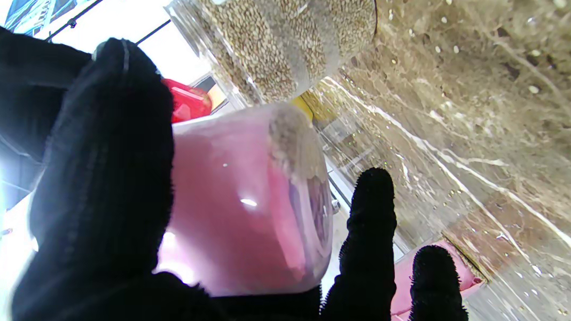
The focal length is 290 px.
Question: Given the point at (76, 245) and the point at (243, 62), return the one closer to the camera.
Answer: The point at (76, 245).

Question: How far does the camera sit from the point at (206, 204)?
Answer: 8.9 centimetres.

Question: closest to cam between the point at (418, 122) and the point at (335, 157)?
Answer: The point at (418, 122).

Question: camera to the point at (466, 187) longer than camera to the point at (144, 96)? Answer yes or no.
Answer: Yes.

